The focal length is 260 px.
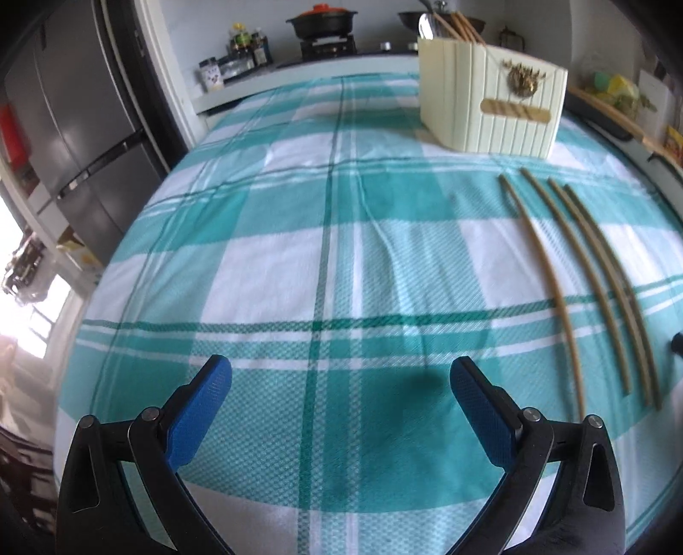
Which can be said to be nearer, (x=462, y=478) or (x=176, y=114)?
(x=462, y=478)

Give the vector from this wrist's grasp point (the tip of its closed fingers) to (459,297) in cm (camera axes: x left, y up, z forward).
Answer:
(-6.8, 2.6, 0.8)

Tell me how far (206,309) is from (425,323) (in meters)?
0.136

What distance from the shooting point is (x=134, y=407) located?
11.9 cm

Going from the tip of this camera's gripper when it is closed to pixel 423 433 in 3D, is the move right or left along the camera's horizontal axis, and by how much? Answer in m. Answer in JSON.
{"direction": "right", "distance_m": 0.038}

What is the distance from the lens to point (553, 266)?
0.138 m

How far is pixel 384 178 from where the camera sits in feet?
0.711

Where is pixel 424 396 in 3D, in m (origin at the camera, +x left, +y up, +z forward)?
(-0.039, -0.053, 0.111)

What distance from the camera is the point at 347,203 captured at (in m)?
0.202

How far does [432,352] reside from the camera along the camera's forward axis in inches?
4.84

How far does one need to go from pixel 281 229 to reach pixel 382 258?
0.081m

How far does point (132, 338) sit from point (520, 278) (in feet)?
0.908

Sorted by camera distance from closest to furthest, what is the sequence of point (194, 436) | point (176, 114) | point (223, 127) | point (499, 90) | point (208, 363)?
point (194, 436) → point (208, 363) → point (499, 90) → point (223, 127) → point (176, 114)

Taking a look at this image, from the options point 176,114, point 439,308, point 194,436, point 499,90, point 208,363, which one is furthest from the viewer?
point 176,114

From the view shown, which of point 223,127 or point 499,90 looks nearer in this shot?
point 499,90

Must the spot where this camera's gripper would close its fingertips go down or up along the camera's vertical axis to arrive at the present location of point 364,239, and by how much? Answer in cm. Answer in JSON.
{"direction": "up", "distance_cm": 6.3}

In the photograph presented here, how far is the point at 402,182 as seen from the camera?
21.0 cm

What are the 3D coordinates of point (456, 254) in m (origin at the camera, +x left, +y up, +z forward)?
(-0.075, 0.018, 0.158)

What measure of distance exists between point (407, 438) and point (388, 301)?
0.074 meters

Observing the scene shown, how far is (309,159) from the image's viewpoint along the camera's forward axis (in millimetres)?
258

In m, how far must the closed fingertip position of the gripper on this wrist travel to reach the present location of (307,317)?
0.028

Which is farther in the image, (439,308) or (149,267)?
(149,267)

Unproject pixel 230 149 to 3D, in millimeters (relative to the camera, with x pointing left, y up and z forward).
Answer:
(158, 193, 324)

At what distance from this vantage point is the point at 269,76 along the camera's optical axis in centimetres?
52.4

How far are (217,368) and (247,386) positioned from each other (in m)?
0.033

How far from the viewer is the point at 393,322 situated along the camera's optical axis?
136mm

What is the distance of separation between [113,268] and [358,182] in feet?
0.900
